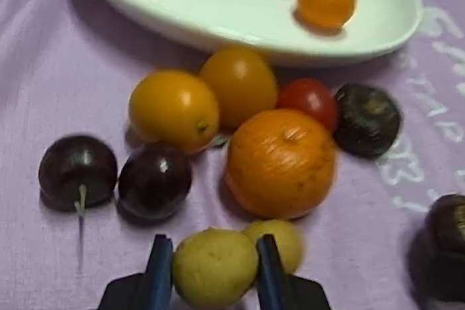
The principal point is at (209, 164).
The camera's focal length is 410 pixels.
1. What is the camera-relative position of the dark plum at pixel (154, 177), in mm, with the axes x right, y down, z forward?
[-20, 12, 143]
